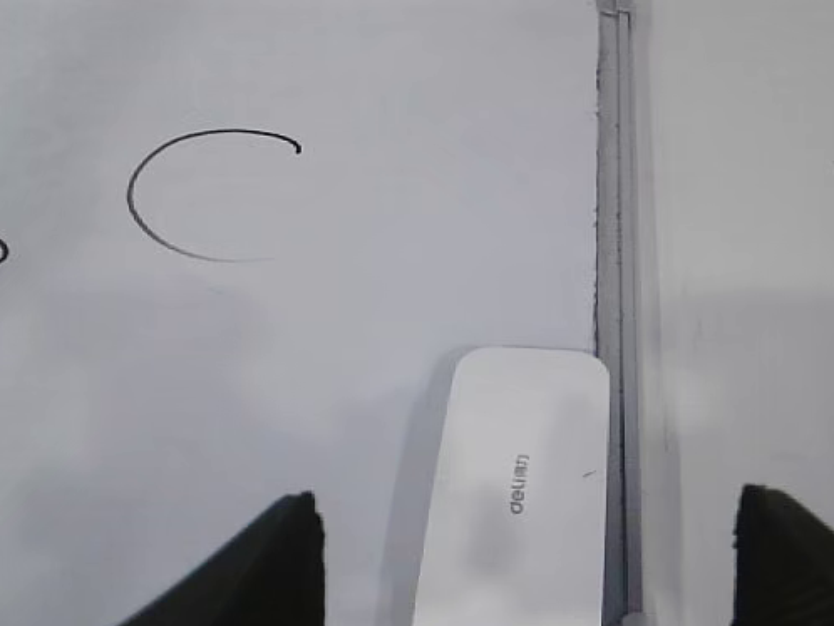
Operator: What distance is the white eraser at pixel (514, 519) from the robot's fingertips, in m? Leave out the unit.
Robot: 0.161
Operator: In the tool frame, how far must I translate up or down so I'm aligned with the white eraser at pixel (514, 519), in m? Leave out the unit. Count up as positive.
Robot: -0.089
